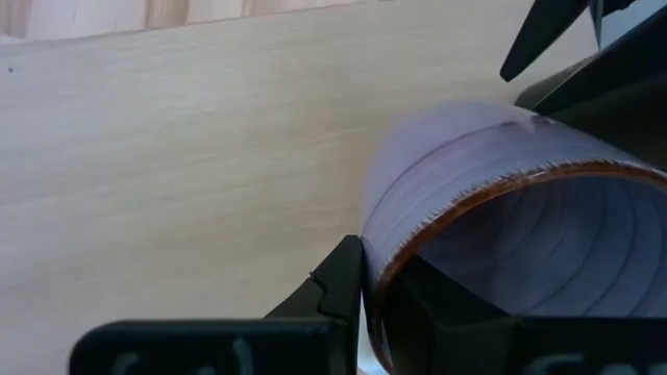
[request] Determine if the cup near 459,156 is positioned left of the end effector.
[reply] nope
